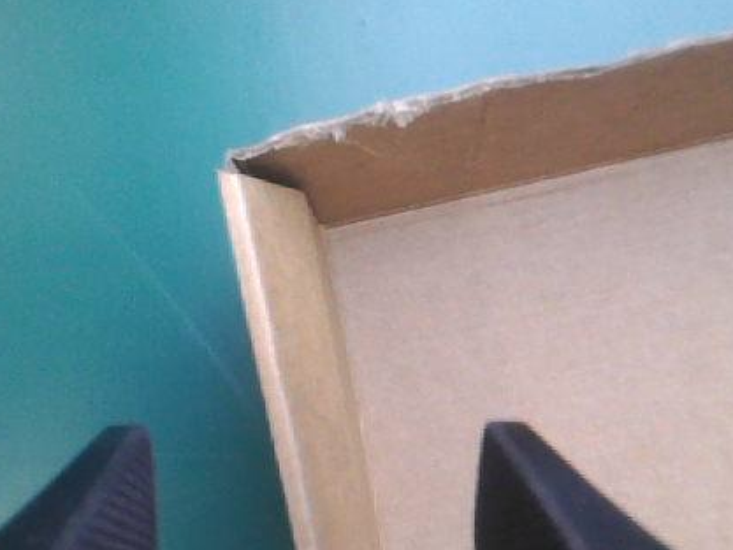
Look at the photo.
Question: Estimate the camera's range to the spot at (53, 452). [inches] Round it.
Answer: 11 in.

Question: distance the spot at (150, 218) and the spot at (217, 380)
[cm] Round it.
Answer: 6 cm.

